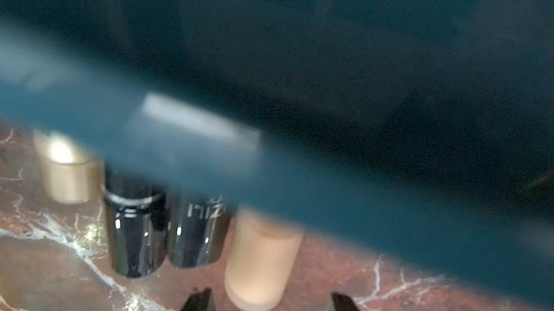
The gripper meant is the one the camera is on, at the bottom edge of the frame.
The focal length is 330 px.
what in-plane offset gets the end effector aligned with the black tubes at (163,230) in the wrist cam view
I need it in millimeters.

Left by 34 mm, up by 11 mm

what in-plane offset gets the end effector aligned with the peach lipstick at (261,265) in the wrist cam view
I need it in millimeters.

Left by 3 mm, up by 7 mm

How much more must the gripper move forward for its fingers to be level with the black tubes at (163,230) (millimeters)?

17 mm

